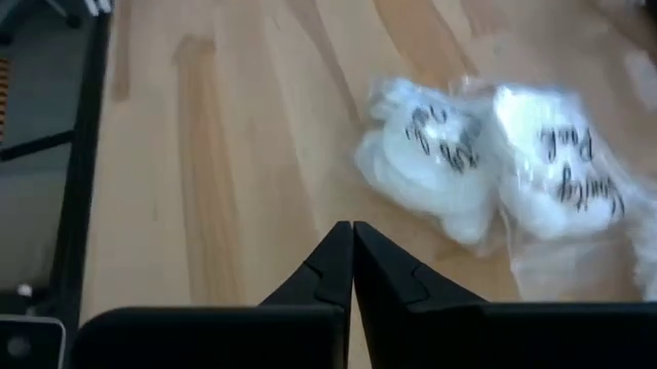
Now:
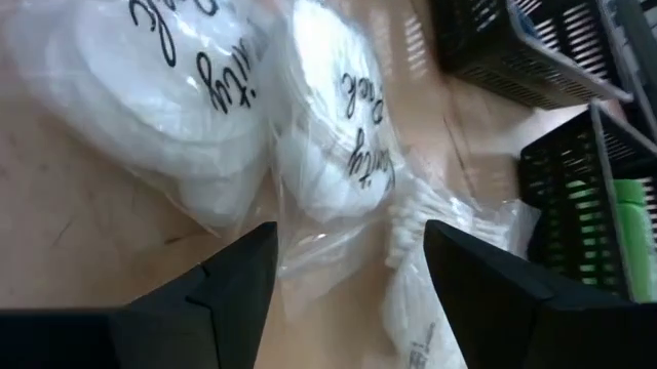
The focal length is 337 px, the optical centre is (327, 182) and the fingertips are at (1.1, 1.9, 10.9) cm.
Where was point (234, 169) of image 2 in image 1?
[472, 206]
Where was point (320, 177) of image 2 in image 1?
[531, 205]
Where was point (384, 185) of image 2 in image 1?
[608, 208]
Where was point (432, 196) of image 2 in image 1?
out of view
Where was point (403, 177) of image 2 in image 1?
[637, 202]
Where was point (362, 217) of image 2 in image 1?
[591, 236]
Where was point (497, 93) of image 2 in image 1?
out of view
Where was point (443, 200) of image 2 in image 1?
out of view
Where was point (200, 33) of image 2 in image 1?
[440, 133]
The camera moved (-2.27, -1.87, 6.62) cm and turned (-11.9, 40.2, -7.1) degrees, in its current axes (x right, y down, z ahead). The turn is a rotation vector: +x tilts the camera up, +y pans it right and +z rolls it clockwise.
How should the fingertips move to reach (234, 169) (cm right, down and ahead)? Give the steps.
Same point in image 1: (472, 206)
Lens distortion: small
Without the rotation = (472, 206) rotated by (11.9, -40.2, 7.1) degrees = (225, 136)
Shift in y = 136 − 169 = -33 px
Pixels from centre = 136 − 182 = -46 px
Depth = (focal length × move down − pixels from centre × move ahead) ÷ shift = (337 × (-1.87) − (-46) × 6.62) ÷ (-33) = (-630.19 − (-304.52)) ÷ (-33) = -325.67 ÷ (-33) = 9.9 cm
Right of the camera = (x − centre x) × depth ÷ focal length = (234 − 327) × 9.9 ÷ 337 = -2.7 cm
Down from the camera = (y − centre y) × depth ÷ focal length = (169 − 182) × 9.9 ÷ 337 = -0.4 cm
From the fingertips = (right, down, depth) − fingertips = (-2.7, -0.4, 9.9) − (1.1, 1.9, 10.9) = (-3.8, -2.3, -1.0) cm
Between the fingers? no
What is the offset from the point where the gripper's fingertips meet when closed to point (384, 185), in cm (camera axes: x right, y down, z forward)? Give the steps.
Same point in image 1: (608, 208)
Lens distortion: small
Without the rotation = (608, 208) rotated by (11.9, -40.2, 7.1) degrees = (325, 151)
Shift in x = 325 − 384 = -59 px
Pixels from centre = 325 − 327 = -2 px
Depth = (focal length × move right − pixels from centre × move ahead) ÷ shift = (337 × (-2.27) − (-2) × 6.62) ÷ (-59) = (-764.99 − (-13.24)) ÷ (-59) = -751.75 ÷ (-59) = 12.7 cm
Right of the camera = (x − centre x) × depth ÷ focal length = (384 − 327) × 12.7 ÷ 337 = 2.1 cm
Down from the camera = (y − centre y) × depth ÷ focal length = (185 − 182) × 12.7 ÷ 337 = 0.1 cm
From the fingertips = (right, down, depth) − fingertips = (2.1, 0.1, 12.7) − (1.1, 1.9, 10.9) = (1.0, -1.8, 1.8) cm
Between the fingers? no
